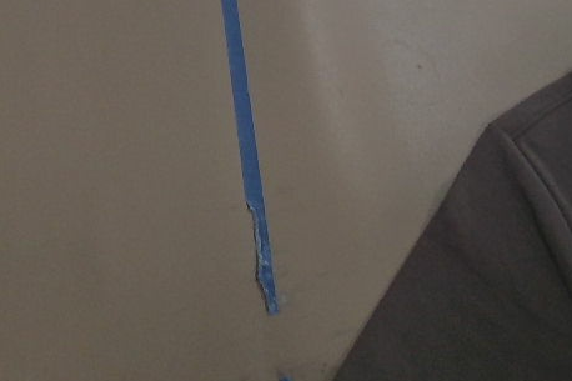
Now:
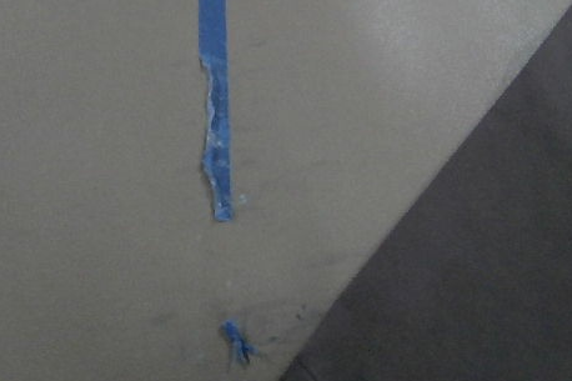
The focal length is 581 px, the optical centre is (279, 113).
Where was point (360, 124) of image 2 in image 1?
[348, 245]
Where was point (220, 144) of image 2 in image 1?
[266, 262]
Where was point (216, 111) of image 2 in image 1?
[261, 240]
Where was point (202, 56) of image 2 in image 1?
[248, 202]
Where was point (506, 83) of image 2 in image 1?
[431, 213]
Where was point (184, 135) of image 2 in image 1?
[242, 258]
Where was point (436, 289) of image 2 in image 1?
[399, 347]
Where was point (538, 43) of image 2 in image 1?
[449, 185]
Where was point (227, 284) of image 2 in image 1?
[280, 354]
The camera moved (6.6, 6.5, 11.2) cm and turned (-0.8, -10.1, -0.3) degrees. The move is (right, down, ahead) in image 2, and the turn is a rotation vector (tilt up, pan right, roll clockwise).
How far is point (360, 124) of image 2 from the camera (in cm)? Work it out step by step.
Match in image 1: (348, 245)
Lens distortion: small
With the camera's turn undone = (348, 245) rotated by (0.8, 10.1, 0.3) degrees = (454, 242)
Parallax in y = 242 - 124 = 118 px
Pixels from centre = 242 - 113 = 129 px
Depth = (focal length · move down - pixels from centre · move ahead) / parallax = (581 · 6.5 - 129 · 11.2) / 118 = (3776.5 - 1444.8) / 118 = 2331.7 / 118 = 19.8 cm
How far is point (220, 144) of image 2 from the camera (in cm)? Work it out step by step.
Match in image 1: (266, 262)
Lens distortion: small
With the camera's turn undone = (266, 262) rotated by (0.8, 10.1, 0.3) degrees = (368, 255)
Parallax in x = 368 - 220 = 148 px
Pixels from centre = 368 - 279 = 89 px
Depth = (focal length · move right - pixels from centre · move ahead) / parallax = (581 · 6.6 - 89 · 11.2) / 148 = (3834.6 - 996.8) / 148 = 2837.8 / 148 = 19.2 cm
